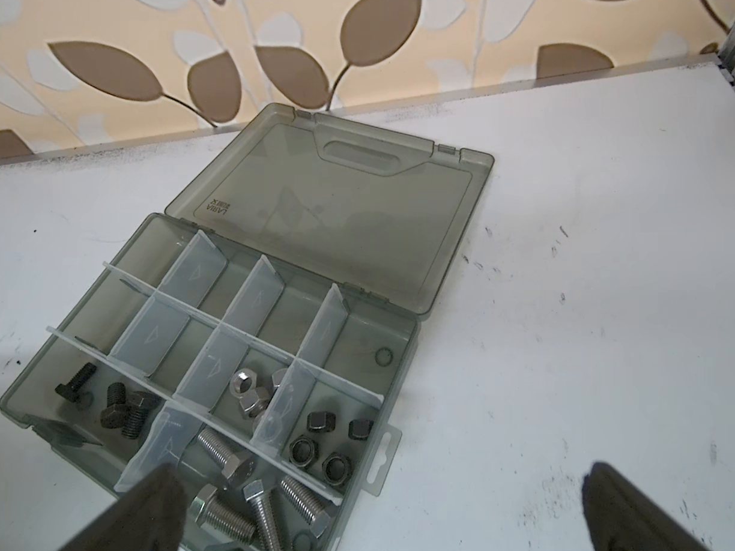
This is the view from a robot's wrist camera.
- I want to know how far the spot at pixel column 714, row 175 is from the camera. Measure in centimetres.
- Roughly 38.3 centimetres from the viewpoint.
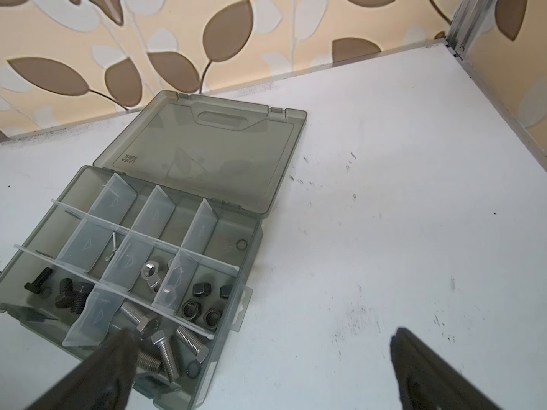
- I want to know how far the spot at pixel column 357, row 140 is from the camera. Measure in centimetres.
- Roughly 40.3 centimetres from the viewpoint.
